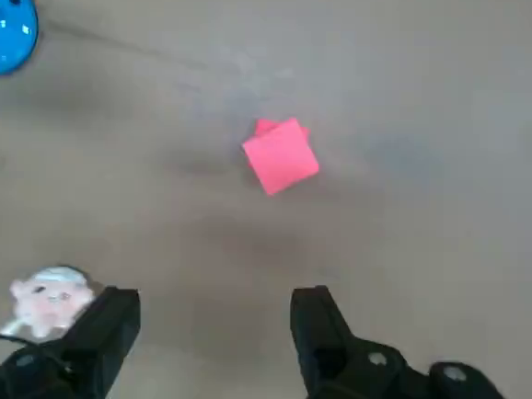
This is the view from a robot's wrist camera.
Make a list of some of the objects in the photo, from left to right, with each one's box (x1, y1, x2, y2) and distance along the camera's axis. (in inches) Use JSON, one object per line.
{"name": "pink sticky note", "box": [242, 119, 319, 195], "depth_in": 14.2}
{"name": "pink sticky note", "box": [255, 119, 309, 139], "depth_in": 17.7}

